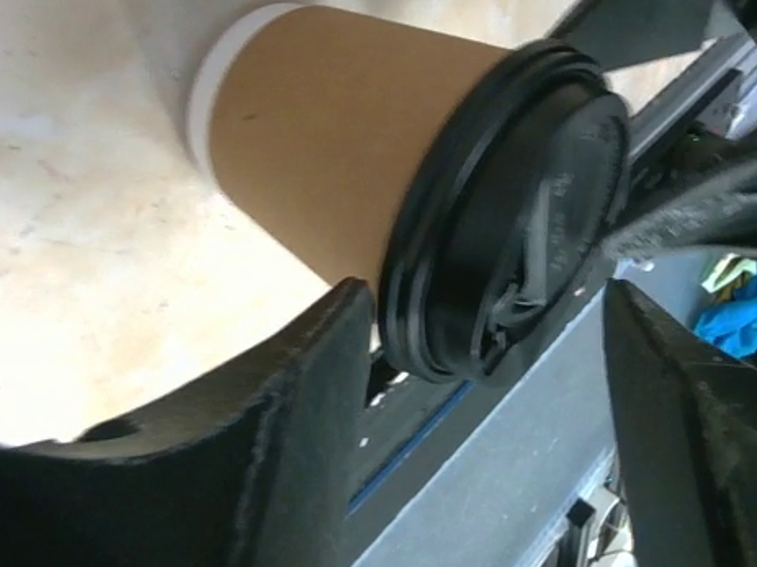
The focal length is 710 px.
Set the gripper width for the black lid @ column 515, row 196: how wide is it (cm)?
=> 8.4
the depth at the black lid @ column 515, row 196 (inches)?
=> 5.8
